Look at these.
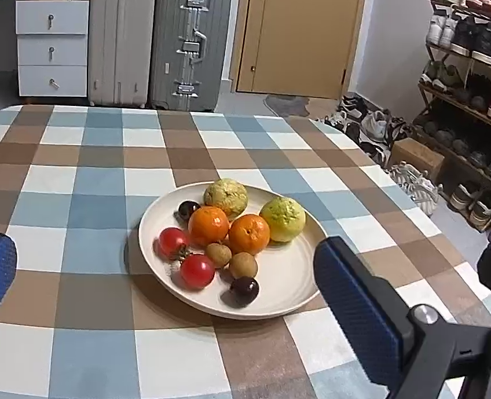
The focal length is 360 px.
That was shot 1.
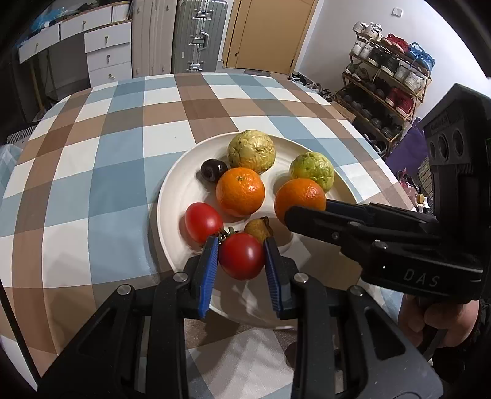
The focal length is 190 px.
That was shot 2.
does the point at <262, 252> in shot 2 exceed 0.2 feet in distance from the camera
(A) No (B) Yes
B
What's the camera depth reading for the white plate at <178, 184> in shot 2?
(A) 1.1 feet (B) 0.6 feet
B
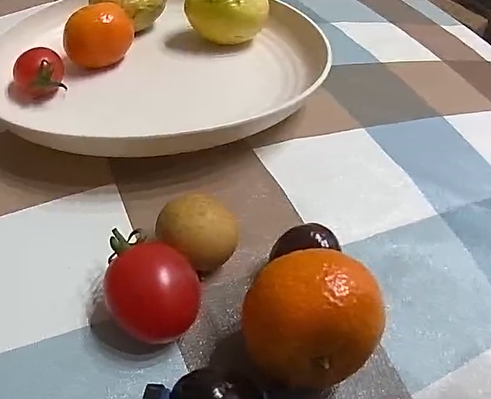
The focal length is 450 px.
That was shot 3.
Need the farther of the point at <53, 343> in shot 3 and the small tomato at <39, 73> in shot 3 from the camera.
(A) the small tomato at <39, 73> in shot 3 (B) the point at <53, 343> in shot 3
A
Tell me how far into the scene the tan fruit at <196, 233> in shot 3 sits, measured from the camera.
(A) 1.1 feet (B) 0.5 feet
B
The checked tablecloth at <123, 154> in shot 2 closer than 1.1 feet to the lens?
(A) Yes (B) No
A
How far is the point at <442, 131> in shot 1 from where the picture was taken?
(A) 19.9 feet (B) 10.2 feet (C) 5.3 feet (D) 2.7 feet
C
